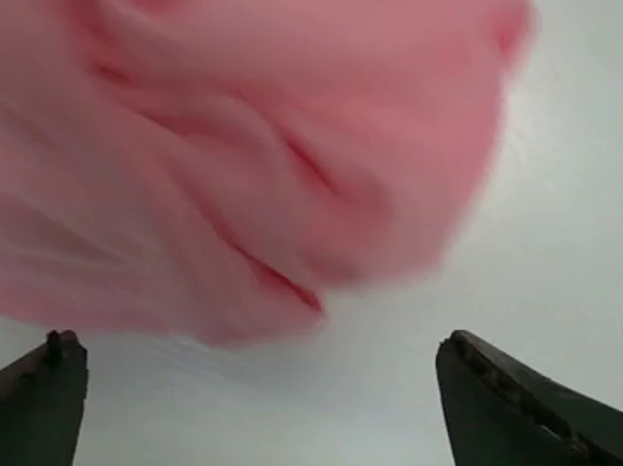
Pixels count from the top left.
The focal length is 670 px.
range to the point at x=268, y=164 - 6.8 in
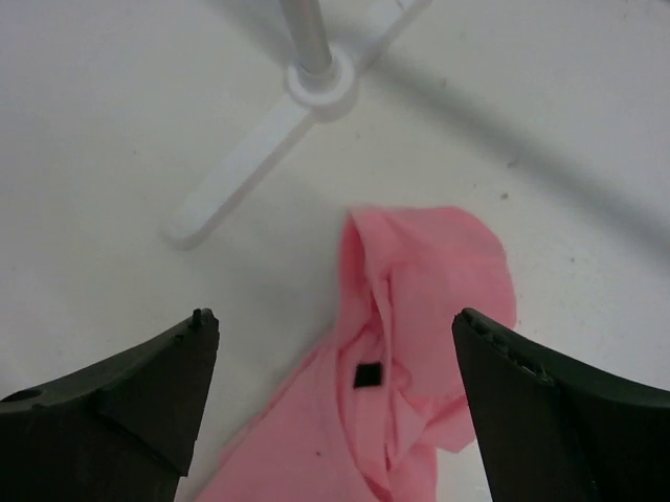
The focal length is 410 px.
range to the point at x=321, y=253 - 13.3 in
